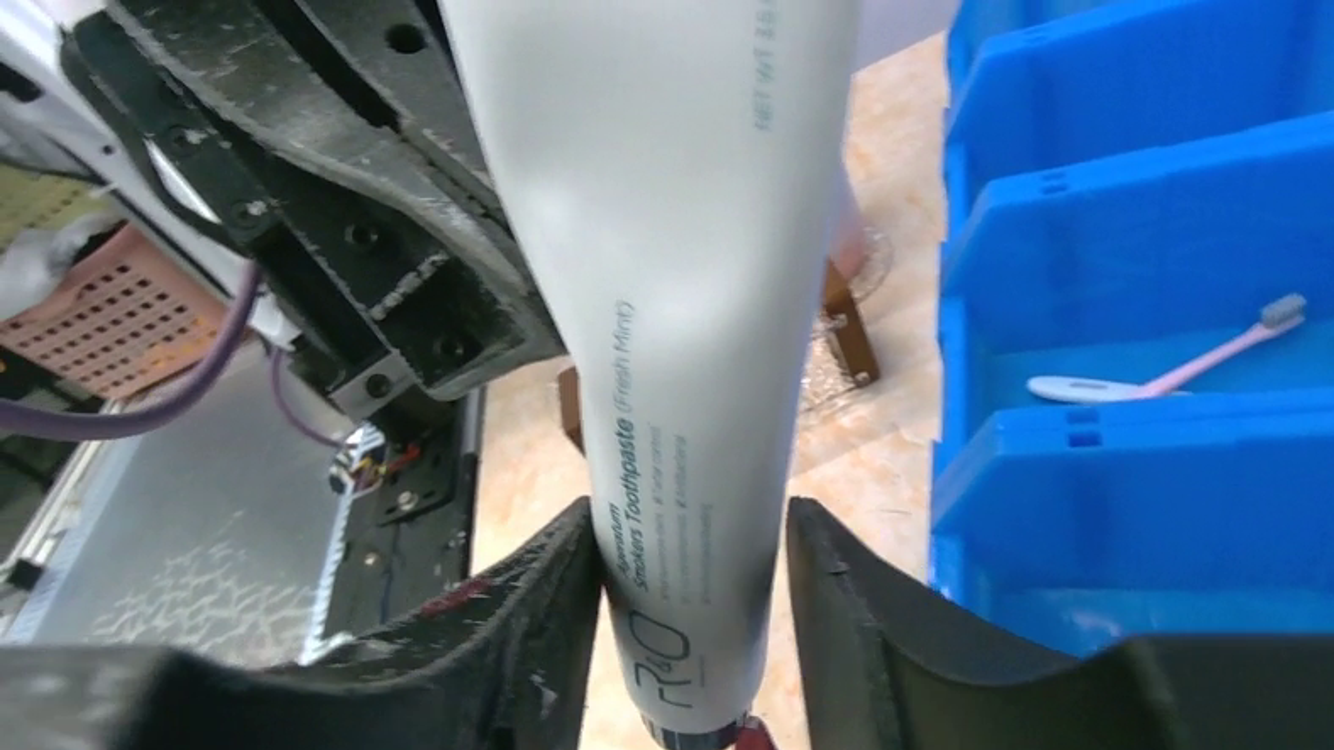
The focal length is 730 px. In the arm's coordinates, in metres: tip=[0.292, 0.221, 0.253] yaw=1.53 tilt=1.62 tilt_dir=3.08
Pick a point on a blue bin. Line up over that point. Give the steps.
Blue bin: pixel (1228, 517)
Spot straight below the gripper: (698, 512)
Offset right in the picture: about 0.152 m
Offset up in the picture: about 0.073 m
Picture right, in the arm's axes = (cos(yaw), sin(yaw)) = (cos(1.53), sin(1.53)) = (0.041, 0.999)
Picture up, in the arm's axes = (-sin(yaw), cos(yaw)) = (-0.999, 0.041)
Move = offset right * picture right + offset up * picture up = 0.152 * (0.041, 0.999) + 0.073 * (-0.999, 0.041) = (-0.067, 0.155) m
Goal = tip + move = (0.292, 0.221) + (-0.067, 0.155) = (0.225, 0.376) m
Length of the move = sqrt((-0.067)^2 + 0.155^2) = 0.169 m
Lined up before the move (within 0.02 m)? 0.169 >= 0.02, so no
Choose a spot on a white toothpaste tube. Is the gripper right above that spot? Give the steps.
White toothpaste tube: pixel (661, 105)
Spot straight below the gripper: (698, 512)
Offset right in the picture: about 0.030 m (as if seen from straight overhead; perspective puts the point's pixel left of the landing spot)
Offset up in the picture: about -0.015 m (as if seen from straight overhead; perspective puts the point's pixel above the landing spot)
Picture right, in the arm's axes = (cos(yaw), sin(yaw)) = (cos(1.53), sin(1.53)) = (0.041, 0.999)
Picture up, in the arm's axes = (-sin(yaw), cos(yaw)) = (-0.999, 0.041)
Move = offset right * picture right + offset up * picture up = 0.030 * (0.041, 0.999) + (-0.015) * (-0.999, 0.041) = (0.016, 0.029) m
Goal = tip + move = (0.292, 0.221) + (0.016, 0.029) = (0.308, 0.250) m
Length of the move = sqrt(0.016^2 + 0.029^2) = 0.033 m
Lined up (within 0.02 m)? 0.033 >= 0.02, so no
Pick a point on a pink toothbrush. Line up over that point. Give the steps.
Pink toothbrush: pixel (1284, 314)
Spot straight below the gripper: (698, 512)
Offset right in the picture: about 0.235 m
Offset up in the picture: about 0.196 m
Picture right, in the arm's axes = (cos(yaw), sin(yaw)) = (cos(1.53), sin(1.53)) = (0.041, 0.999)
Picture up, in the arm's axes = (-sin(yaw), cos(yaw)) = (-0.999, 0.041)
Move = offset right * picture right + offset up * picture up = 0.235 * (0.041, 0.999) + 0.196 * (-0.999, 0.041) = (-0.186, 0.243) m
Goal = tip + move = (0.292, 0.221) + (-0.186, 0.243) = (0.106, 0.464) m
Length of the move = sqrt((-0.186)^2 + 0.243^2) = 0.306 m
Lined up before the move (within 0.02 m)? 0.306 >= 0.02, so no
